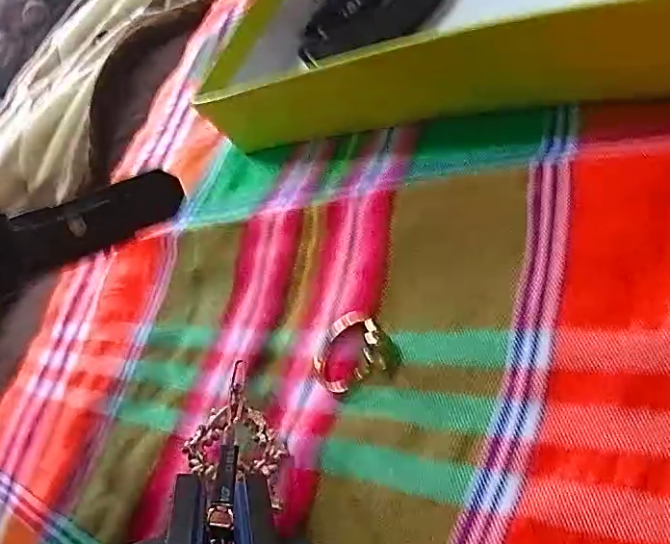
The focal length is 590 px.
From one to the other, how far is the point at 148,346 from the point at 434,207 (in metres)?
0.123

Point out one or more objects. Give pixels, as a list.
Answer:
- thin gold chain (232, 435)
- gold ring (352, 349)

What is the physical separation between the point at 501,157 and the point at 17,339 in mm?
542

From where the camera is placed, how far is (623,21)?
0.115m

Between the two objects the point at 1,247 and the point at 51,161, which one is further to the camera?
the point at 51,161

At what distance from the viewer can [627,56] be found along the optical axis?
123mm

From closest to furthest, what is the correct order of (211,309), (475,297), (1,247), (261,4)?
(1,247)
(475,297)
(211,309)
(261,4)

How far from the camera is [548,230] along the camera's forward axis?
13.3cm

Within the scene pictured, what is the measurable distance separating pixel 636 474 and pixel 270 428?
9.4 centimetres

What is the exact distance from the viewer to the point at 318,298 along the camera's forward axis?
0.174 meters

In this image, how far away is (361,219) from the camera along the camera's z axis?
0.176 meters

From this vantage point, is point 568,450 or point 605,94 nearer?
point 568,450

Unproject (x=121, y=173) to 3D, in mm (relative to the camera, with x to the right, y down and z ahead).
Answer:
(-127, -62, 342)

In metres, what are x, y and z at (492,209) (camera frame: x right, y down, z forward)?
(0.040, -0.016, 0.147)

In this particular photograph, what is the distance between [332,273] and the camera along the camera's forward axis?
0.175 meters

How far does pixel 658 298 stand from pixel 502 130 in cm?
7.0

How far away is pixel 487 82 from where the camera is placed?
0.155 m

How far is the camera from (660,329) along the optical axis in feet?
0.345
